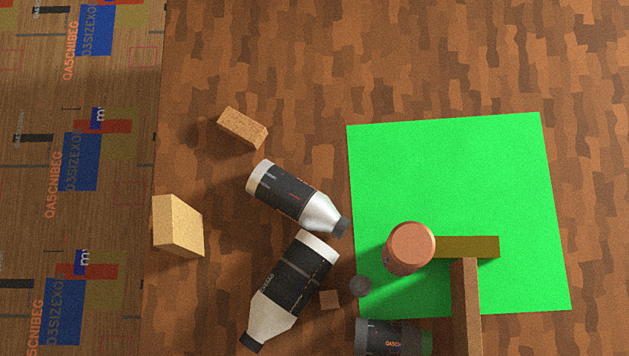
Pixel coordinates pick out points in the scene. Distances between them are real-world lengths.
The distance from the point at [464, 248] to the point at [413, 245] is 135 mm.
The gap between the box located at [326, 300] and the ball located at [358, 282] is 16 mm.
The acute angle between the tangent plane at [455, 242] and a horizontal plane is 0°.
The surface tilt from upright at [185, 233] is 0°.
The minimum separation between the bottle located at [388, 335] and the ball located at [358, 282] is 26 mm.
